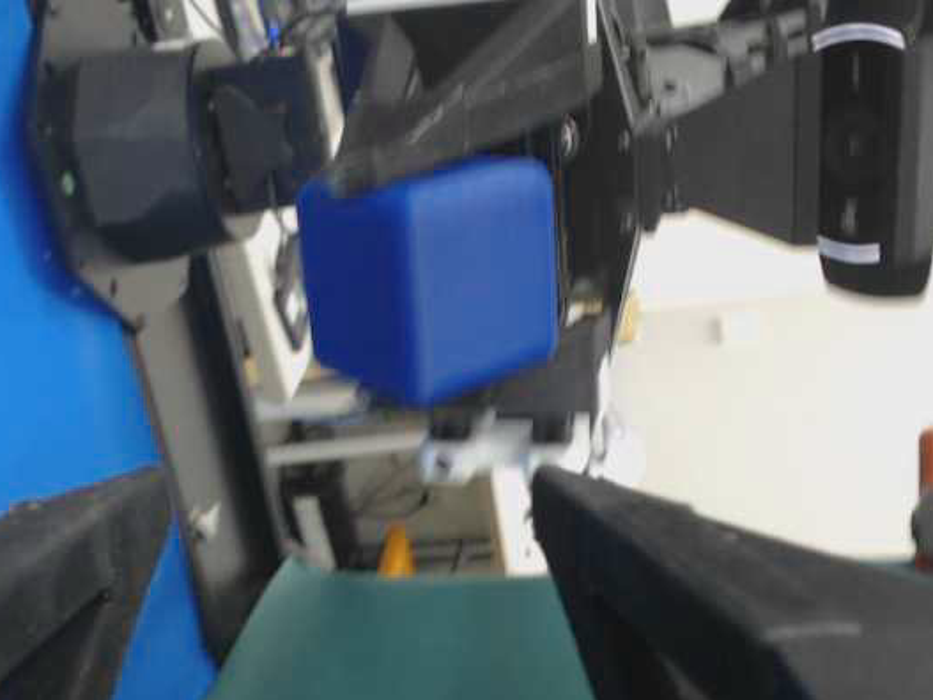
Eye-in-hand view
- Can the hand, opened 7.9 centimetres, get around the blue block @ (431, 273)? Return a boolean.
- true
